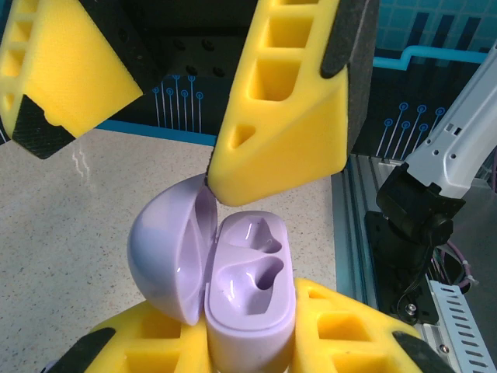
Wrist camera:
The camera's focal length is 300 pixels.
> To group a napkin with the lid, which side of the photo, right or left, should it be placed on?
left
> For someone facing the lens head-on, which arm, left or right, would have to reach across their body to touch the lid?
left
